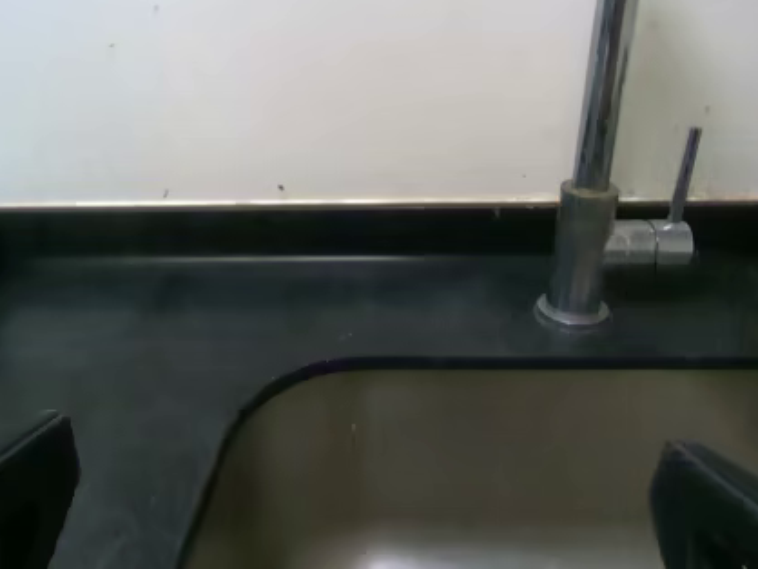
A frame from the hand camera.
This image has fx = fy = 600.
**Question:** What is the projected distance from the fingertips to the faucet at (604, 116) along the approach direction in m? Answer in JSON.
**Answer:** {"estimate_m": 0.283}

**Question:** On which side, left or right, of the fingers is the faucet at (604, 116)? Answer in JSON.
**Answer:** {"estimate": "right"}

